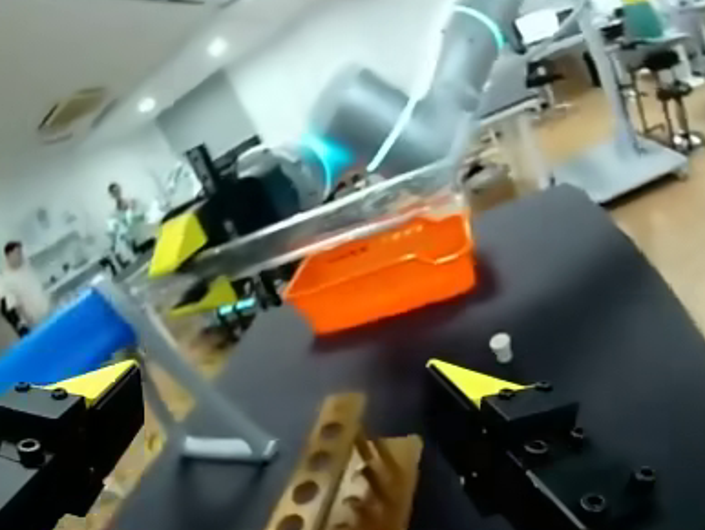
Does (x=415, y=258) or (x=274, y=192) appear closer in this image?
(x=274, y=192)

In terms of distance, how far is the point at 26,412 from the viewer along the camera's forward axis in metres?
0.05

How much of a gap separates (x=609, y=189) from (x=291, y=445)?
7.069 ft

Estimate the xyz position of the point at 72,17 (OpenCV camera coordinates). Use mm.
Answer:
(-1864, -1699, 1733)

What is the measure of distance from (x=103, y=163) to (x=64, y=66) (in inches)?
102.81

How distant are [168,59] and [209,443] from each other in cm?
442.7

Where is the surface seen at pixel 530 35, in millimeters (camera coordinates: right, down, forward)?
(2431, -2778, 3962)

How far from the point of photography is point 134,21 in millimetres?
2375

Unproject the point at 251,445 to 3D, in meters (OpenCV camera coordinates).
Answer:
(-0.108, 0.212, 0.406)

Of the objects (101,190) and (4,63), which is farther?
(101,190)

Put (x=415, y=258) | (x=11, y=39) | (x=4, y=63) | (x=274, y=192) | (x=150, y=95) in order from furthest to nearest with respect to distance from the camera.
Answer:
1. (x=150, y=95)
2. (x=4, y=63)
3. (x=11, y=39)
4. (x=415, y=258)
5. (x=274, y=192)

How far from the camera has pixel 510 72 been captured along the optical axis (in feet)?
13.68

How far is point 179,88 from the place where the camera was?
4814mm

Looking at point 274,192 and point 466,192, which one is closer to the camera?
point 274,192

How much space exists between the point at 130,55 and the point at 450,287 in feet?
12.92

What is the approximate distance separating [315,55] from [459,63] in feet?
16.48

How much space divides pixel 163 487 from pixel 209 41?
179.91 inches

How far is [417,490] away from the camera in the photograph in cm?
30.1

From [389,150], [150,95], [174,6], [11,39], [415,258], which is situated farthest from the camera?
[150,95]

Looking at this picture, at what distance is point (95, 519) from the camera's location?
1.29 metres

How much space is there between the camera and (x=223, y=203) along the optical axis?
0.27m

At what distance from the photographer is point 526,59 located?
407.5cm

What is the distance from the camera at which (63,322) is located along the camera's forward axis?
29.3cm
